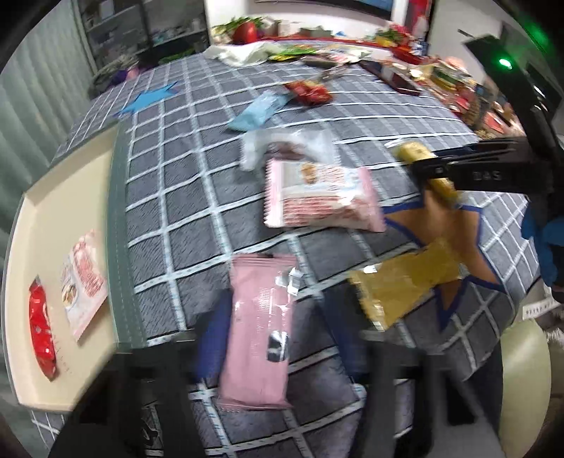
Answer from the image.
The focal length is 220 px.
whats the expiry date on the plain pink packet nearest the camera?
I can't tell its expiry date from this photo.
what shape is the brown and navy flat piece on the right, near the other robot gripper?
It's star-shaped, with a brown star over a navy one.
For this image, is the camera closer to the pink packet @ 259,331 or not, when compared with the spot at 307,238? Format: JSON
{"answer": true}
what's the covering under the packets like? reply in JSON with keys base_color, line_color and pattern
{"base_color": "dark grey", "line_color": "white", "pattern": "grid"}
